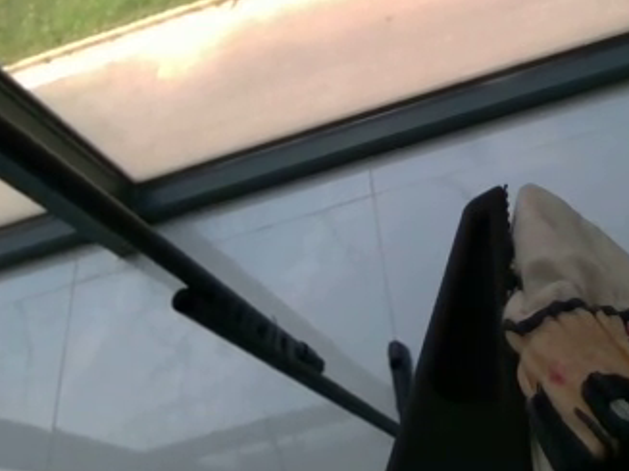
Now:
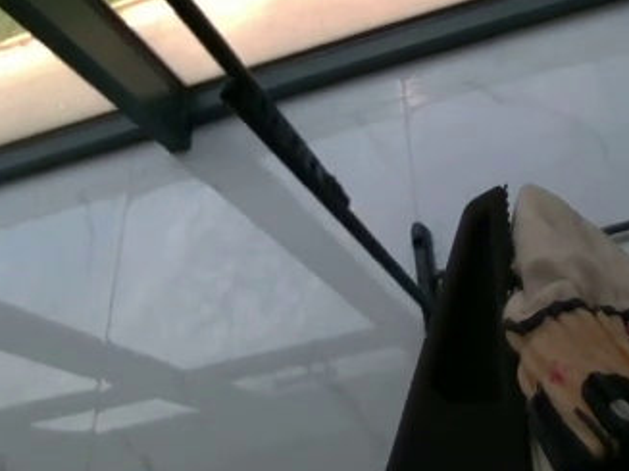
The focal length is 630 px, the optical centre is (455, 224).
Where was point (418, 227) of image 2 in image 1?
[395, 346]
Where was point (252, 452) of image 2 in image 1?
out of view
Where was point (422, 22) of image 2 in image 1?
[390, 111]
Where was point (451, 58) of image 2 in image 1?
[422, 151]
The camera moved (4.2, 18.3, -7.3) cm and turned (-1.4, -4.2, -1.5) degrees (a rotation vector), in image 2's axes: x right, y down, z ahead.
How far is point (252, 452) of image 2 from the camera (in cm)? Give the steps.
In image 1: out of view, so can't triangulate
Estimated depth ≈ 118.0 cm
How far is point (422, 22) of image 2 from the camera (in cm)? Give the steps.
In image 1: (390, 111)
Lens distortion: small
With the camera's turn undone = (390, 111) rotated by (1.4, 4.2, 1.5) degrees = (439, 95)
Shift in y = 95 - 22 = 73 px
Pixels from centre = 95 - 224 = -129 px
Depth = (focal length * move down - pixels from centre * move ahead) / shift = (630 * 18.3 - (-129) * (-7.3)) / 73 = (11529 - 941.7) / 73 = 10587.3 / 73 = 145.0 cm
